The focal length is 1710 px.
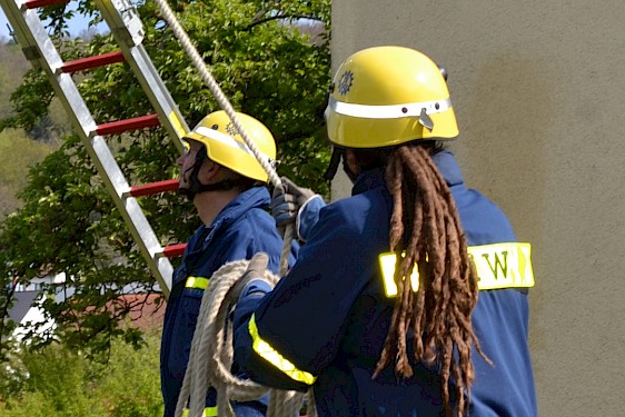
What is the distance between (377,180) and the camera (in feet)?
11.9

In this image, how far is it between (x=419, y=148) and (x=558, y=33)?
4430 millimetres

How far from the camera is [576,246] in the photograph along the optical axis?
764 cm

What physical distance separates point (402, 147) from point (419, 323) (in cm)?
41

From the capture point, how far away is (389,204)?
11.6 ft

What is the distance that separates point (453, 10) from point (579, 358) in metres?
1.80

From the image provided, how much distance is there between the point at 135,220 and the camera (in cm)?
717

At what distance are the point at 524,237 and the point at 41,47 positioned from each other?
7.73ft

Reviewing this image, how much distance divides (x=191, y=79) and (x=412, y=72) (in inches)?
426

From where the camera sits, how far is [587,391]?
749 cm

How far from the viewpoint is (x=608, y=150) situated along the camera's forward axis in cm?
765

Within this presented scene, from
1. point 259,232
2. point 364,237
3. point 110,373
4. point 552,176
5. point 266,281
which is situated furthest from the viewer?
point 110,373

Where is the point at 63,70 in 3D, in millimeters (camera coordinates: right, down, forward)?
(-1057, -586, 7231)

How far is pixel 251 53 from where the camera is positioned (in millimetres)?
15003

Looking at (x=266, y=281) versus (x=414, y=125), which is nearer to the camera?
(x=414, y=125)

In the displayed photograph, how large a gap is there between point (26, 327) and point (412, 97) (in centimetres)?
1372

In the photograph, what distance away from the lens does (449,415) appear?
3.46 metres

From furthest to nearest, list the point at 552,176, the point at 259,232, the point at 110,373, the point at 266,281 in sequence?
1. the point at 110,373
2. the point at 552,176
3. the point at 259,232
4. the point at 266,281

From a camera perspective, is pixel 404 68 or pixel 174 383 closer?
pixel 404 68

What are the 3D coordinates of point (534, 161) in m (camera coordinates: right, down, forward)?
(1.01, -0.21, 7.84)

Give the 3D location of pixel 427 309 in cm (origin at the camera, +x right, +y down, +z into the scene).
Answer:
(23, 20, 343)

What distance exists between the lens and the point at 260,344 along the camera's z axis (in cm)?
359
